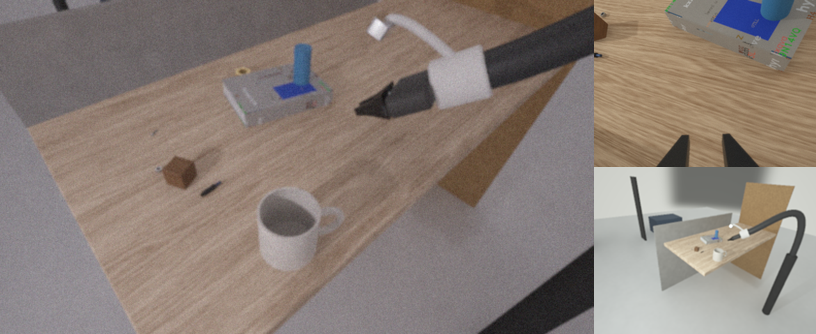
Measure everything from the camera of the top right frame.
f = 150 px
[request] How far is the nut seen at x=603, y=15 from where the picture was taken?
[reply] approximately 306 mm
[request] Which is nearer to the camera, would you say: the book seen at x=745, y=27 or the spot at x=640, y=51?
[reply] the book seen at x=745, y=27
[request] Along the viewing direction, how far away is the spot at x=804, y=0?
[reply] approximately 179 mm
